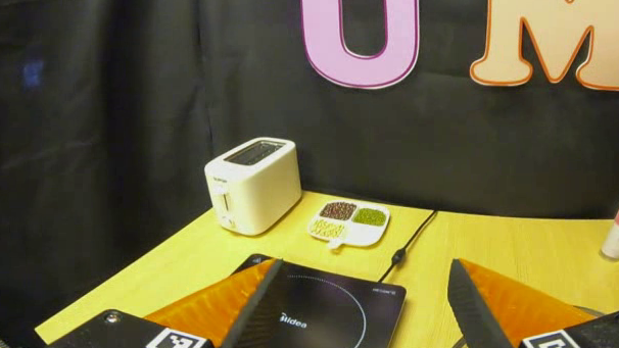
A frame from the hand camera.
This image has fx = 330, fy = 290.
camera-to-spot at 422,287 distance (mm) = 487
camera distance the spot at 368,172 minus the spot at 474,94 (mm) = 200
closer to viewer the white toaster at pixel 252,184 vs the spot at 516,64 = spot at 516,64
camera depth of the white divided dish at pixel 349,222 (mm) = 663
the spot at 207,241 distance from lens (mm) = 654
